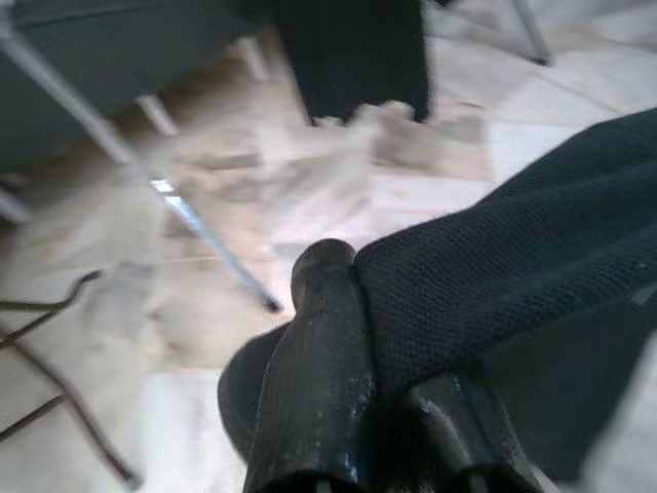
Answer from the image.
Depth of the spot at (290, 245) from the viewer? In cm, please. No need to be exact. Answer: Approx. 103 cm
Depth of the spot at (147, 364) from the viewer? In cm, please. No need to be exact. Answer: Approx. 94 cm
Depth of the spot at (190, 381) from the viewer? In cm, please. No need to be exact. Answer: Approx. 89 cm
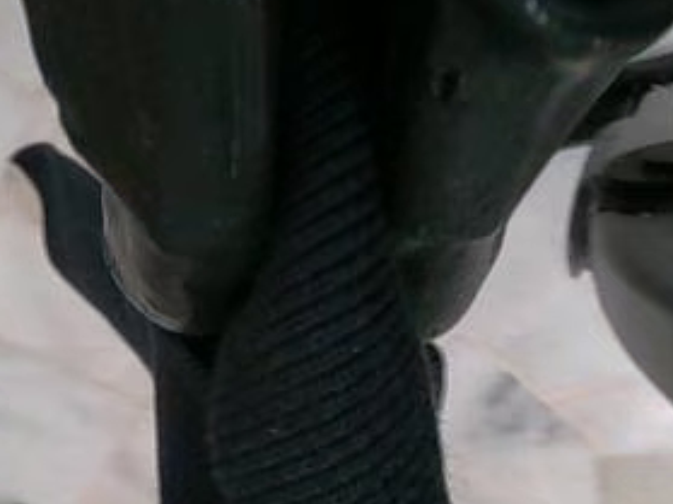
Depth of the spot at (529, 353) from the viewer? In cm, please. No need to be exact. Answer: Approx. 96 cm
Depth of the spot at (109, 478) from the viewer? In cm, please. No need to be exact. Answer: Approx. 104 cm
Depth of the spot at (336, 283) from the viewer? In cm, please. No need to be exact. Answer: Approx. 6 cm
